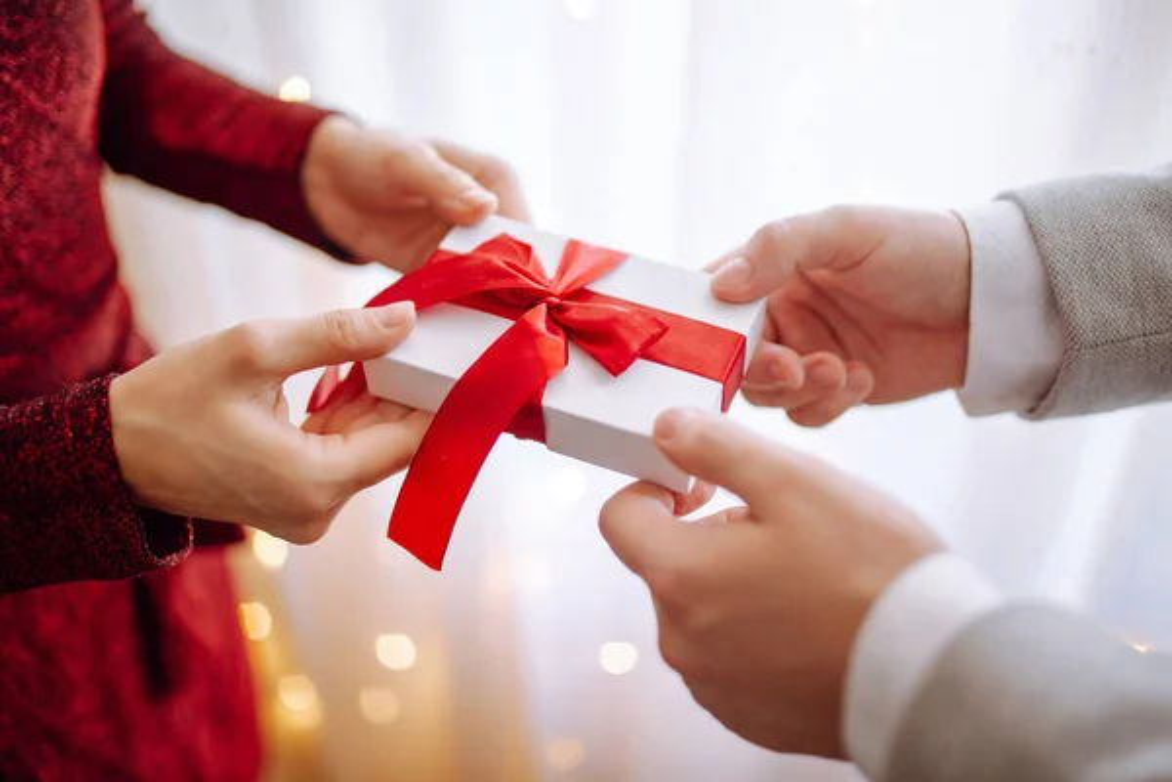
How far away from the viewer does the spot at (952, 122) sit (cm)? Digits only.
64.4

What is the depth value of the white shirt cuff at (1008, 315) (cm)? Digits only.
58.8

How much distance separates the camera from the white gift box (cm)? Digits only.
52.5

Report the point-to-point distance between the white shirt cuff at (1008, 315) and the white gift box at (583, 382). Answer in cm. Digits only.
18.8

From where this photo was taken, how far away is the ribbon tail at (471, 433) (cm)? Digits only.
51.9

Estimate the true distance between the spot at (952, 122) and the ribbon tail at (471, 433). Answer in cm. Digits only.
27.7

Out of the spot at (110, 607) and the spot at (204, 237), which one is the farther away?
spot at (204, 237)

